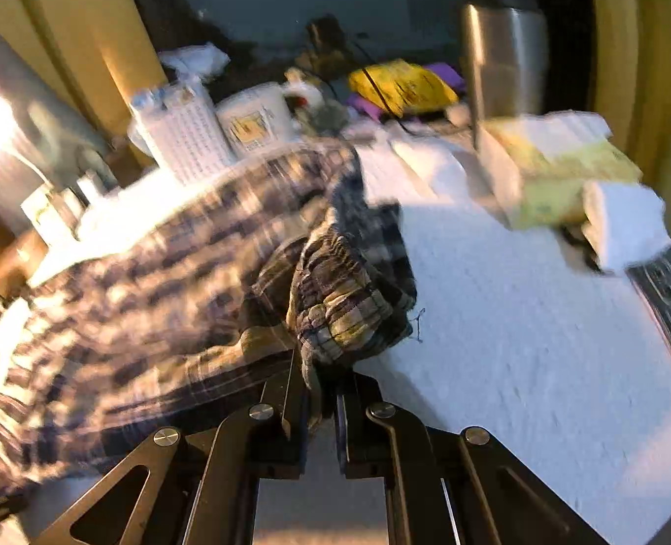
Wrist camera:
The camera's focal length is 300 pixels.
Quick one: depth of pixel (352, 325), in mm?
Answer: Roughly 92 millimetres.
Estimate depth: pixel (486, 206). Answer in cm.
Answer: The depth is 21.5 centimetres.
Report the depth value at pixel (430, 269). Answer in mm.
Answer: The depth is 189 millimetres.
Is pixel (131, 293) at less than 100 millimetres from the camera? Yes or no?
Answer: no
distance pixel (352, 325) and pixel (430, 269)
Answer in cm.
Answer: I get 11.4 centimetres.
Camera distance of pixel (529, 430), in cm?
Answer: It's about 10.9 centimetres away.
